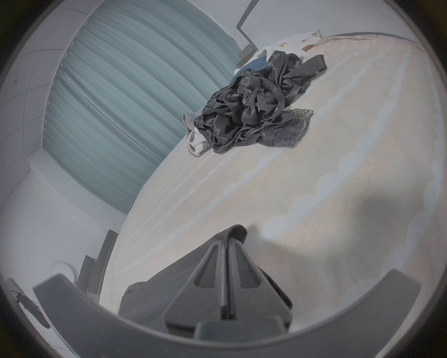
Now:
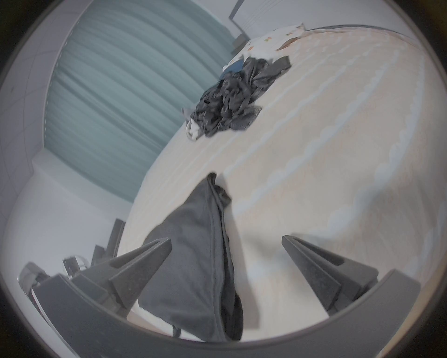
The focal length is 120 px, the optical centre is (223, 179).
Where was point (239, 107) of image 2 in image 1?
[273, 110]
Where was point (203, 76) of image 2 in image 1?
[207, 88]
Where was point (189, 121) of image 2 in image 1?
[192, 130]
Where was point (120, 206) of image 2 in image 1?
[114, 218]
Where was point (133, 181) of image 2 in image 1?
[129, 193]
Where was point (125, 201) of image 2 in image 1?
[120, 213]
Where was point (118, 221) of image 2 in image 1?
[111, 233]
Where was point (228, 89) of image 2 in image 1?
[250, 88]
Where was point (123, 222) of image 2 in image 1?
[116, 234]
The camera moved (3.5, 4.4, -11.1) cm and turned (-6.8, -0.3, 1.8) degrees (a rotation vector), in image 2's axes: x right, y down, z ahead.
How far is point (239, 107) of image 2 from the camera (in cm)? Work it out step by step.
Same point in image 1: (273, 110)
Lens distortion: too large to triangulate
Depth by eye ≈ 25.7 cm
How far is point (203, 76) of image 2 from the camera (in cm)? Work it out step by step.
Same point in image 1: (207, 88)
Lens distortion: too large to triangulate
Depth by eye ≈ 113.9 cm
